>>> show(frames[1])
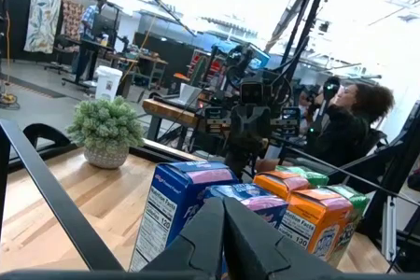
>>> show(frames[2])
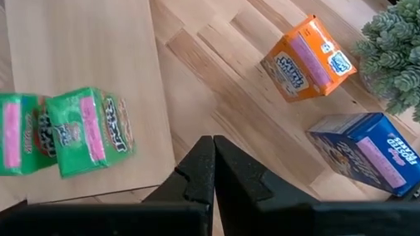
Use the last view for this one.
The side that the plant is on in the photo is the right.
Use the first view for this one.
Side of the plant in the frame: left.
